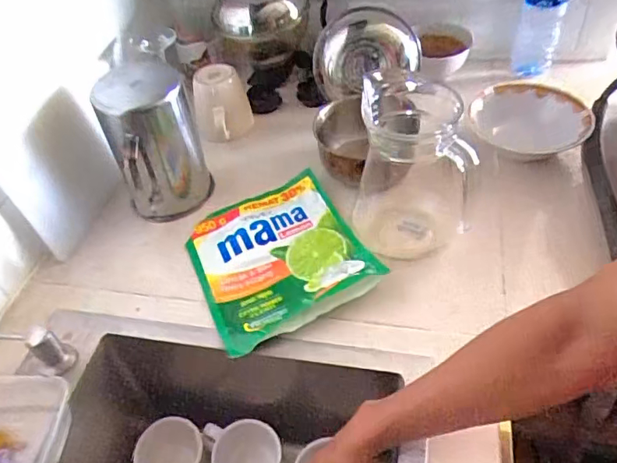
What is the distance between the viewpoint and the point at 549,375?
1.294 ft

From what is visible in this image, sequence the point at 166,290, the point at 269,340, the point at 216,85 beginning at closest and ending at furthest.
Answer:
the point at 269,340 < the point at 166,290 < the point at 216,85

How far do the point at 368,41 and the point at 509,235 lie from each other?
1.196 feet

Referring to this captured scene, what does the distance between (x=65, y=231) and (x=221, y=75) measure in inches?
12.37

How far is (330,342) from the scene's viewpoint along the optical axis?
0.584m

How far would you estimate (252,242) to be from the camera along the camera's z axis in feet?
2.224

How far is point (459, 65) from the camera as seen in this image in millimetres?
914

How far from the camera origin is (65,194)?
68.4 centimetres

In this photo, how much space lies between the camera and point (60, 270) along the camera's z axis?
682 millimetres

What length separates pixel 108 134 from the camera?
0.635 metres

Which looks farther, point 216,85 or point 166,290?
point 216,85

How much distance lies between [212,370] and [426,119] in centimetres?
41.2

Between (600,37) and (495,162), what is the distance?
1.388 feet

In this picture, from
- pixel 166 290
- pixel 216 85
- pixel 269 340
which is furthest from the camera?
pixel 216 85

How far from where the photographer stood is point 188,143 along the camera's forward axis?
71.1 centimetres

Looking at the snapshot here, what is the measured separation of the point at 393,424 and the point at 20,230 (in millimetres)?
489

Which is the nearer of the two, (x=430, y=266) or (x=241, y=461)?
(x=430, y=266)

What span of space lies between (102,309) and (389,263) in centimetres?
35.4

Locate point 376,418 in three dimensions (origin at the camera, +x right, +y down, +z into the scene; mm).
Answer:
(62, 171, 479)

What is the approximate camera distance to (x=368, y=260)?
0.631m

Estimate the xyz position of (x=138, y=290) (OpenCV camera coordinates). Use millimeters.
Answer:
(-214, 74, 658)

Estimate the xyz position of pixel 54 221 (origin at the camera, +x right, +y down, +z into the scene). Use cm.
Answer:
(-32.8, -1.3, 67.5)

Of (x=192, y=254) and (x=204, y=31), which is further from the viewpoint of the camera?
(x=204, y=31)
